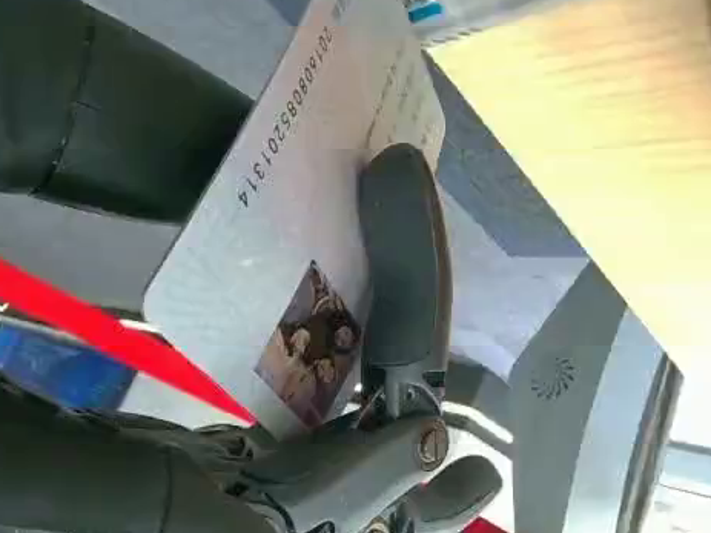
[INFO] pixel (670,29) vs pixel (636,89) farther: pixel (636,89)
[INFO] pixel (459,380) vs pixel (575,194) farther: pixel (459,380)
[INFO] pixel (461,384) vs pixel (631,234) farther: pixel (461,384)
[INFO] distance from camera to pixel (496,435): 3.221 meters
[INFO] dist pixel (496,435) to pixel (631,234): 3.141 meters
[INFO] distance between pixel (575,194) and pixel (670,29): 0.092 meters
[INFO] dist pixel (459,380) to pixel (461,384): 0.031 meters
